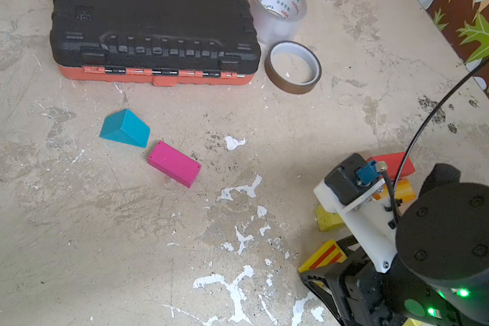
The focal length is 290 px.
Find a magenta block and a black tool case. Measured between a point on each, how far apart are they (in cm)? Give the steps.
Magenta block: at (165, 159), depth ≈ 35.2 cm
Black tool case: at (137, 15), depth ≈ 37.2 cm
Difference in the image plane ≈ 18.0 cm
Depth difference = 37.2 - 35.2 = 2.0 cm
Straight-line distance = √(difference in the image plane² + depth difference²) = √(18.0² + 2.0²) = 18.1 cm
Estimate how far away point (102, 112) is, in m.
0.376
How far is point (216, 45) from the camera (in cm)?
37.9
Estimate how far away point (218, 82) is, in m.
0.414
